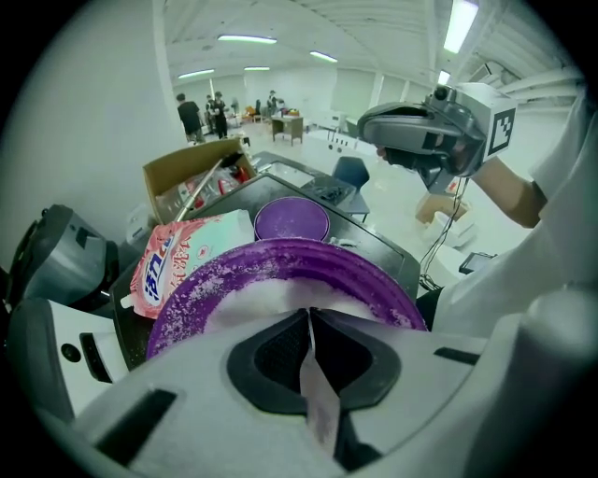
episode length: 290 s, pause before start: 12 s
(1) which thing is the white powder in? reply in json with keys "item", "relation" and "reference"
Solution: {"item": "white powder", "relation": "in", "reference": "big purple tub"}
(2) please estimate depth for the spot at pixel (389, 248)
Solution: 0.298 m.
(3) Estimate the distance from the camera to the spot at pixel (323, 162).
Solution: 2.688 m.
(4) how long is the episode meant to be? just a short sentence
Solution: the episode length is 290 s.
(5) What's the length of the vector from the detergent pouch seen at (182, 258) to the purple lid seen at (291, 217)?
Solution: 0.232 m.
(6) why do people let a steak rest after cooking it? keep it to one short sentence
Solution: resting helps the meat hold onto its juices when you cut it.
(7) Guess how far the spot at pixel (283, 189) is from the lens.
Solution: 0.397 m.
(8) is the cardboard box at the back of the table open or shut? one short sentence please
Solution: the cardboard box is open.
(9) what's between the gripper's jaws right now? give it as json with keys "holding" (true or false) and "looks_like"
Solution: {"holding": true, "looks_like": "thin pale flat strip"}
